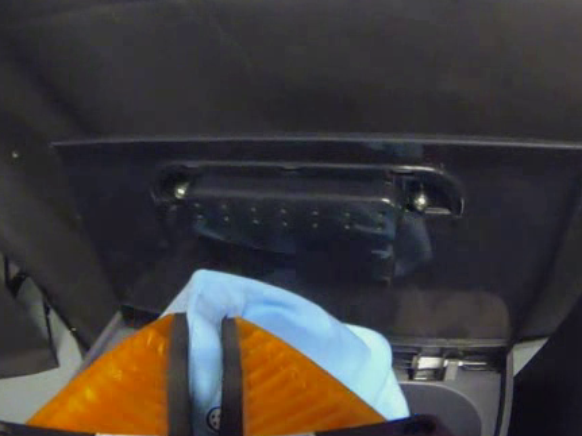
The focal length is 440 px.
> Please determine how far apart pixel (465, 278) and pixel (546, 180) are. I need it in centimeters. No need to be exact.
10
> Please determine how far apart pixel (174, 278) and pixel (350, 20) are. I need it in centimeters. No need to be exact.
39
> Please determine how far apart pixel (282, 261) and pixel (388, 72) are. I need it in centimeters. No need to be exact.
35
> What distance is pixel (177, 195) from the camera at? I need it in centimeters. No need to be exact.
28
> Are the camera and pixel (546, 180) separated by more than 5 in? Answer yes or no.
yes
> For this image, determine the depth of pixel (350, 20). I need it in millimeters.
476
